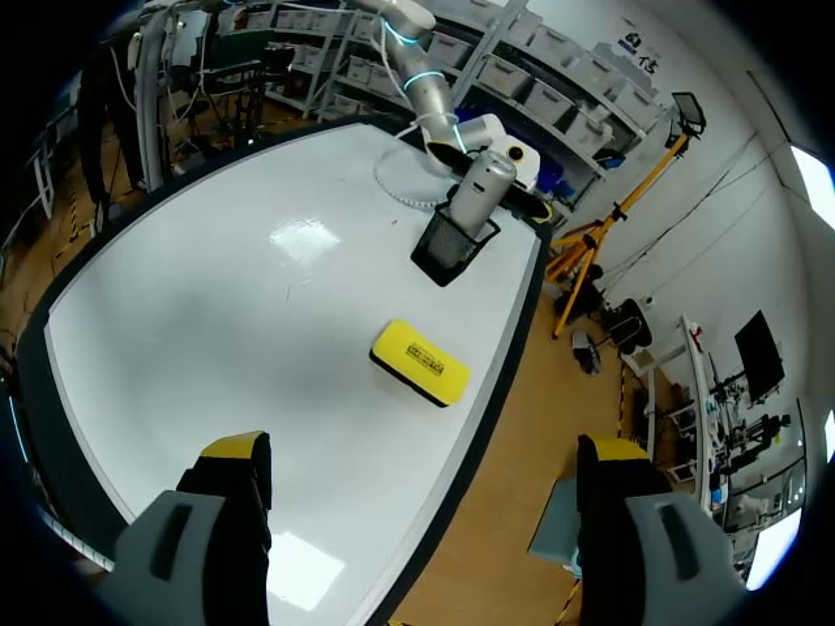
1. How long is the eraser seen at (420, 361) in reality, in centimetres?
11.1
